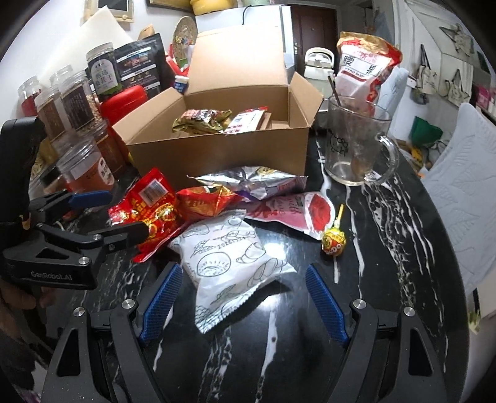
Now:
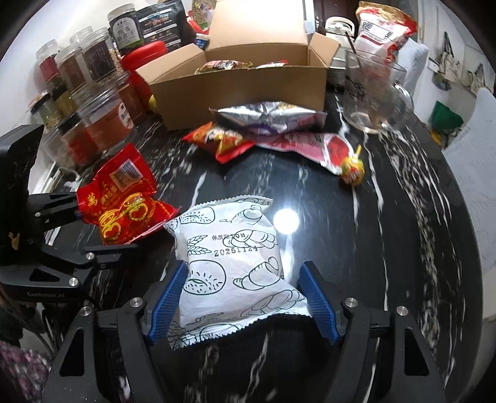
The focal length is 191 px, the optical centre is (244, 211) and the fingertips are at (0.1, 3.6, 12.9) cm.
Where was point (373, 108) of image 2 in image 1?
[355, 153]
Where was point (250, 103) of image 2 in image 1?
[229, 168]
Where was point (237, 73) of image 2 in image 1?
[215, 138]
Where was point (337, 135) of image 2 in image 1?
[319, 193]
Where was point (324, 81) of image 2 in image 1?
[306, 139]
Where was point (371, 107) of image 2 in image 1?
[354, 151]
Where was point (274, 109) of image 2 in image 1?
[253, 174]
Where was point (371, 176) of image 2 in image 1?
[353, 240]
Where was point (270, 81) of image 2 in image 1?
[249, 144]
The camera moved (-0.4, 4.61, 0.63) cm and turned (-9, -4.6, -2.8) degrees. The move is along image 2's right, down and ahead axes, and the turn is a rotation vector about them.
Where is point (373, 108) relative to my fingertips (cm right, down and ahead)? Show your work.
In image 1: (355, 153)
Lens distortion: too large to triangulate
Depth by eye ≈ 17.5 cm
Right of the camera ≈ 16.4 cm
Down from the camera ≈ -13.1 cm
From the fingertips = (right, down, depth) - fingertips = (16.4, -13.1, 17.5) - (0.1, 3.6, 12.9) = (16.3, -16.7, 4.6) cm
Between the fingers? no
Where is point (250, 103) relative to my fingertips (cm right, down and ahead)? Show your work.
In image 1: (229, 168)
Lens distortion: too large to triangulate
Depth by eye ≈ 20.7 cm
Right of the camera ≈ 0.8 cm
Down from the camera ≈ -13.3 cm
From the fingertips = (right, down, depth) - fingertips = (0.8, -13.3, 20.7) - (0.1, 3.6, 12.9) = (0.7, -16.9, 7.8) cm
Between the fingers? no
